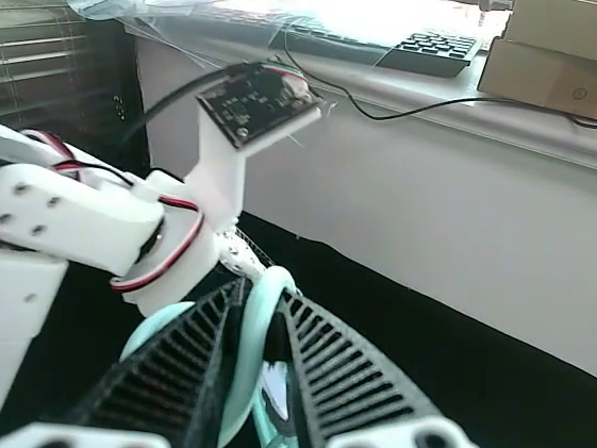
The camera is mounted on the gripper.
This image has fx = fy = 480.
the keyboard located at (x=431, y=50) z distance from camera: 521 millimeters
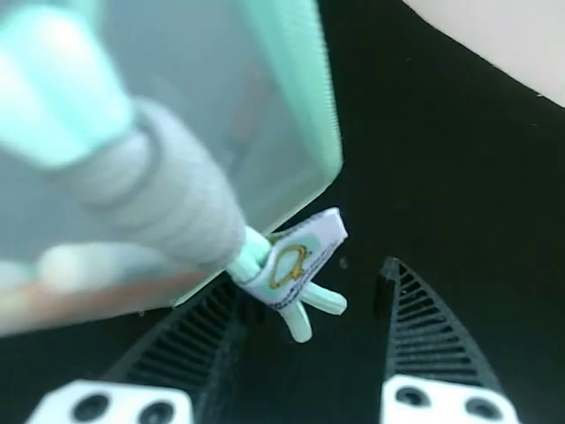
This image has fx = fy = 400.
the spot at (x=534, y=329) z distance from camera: 244 millimeters
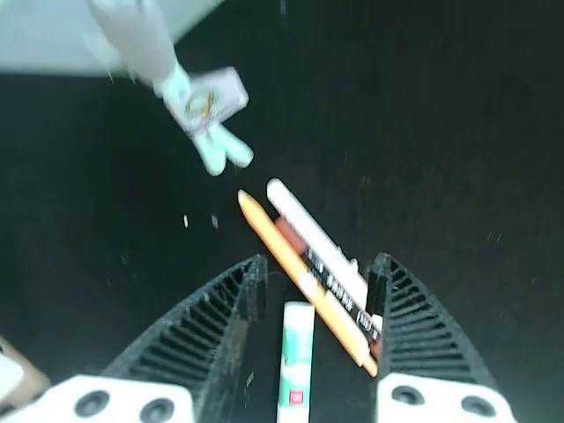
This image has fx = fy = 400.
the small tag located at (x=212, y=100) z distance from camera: 309 millimeters
